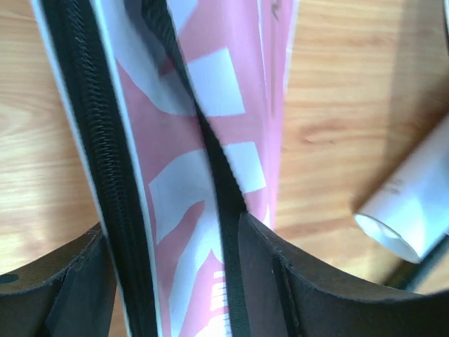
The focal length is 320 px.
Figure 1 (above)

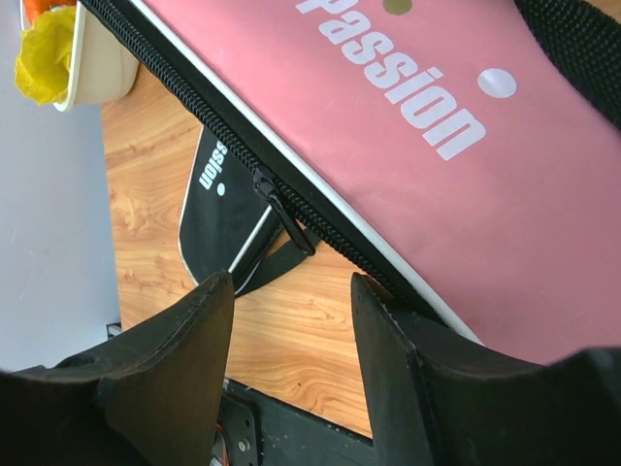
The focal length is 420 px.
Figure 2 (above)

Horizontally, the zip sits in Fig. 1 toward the left.
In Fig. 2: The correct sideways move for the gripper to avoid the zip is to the right.
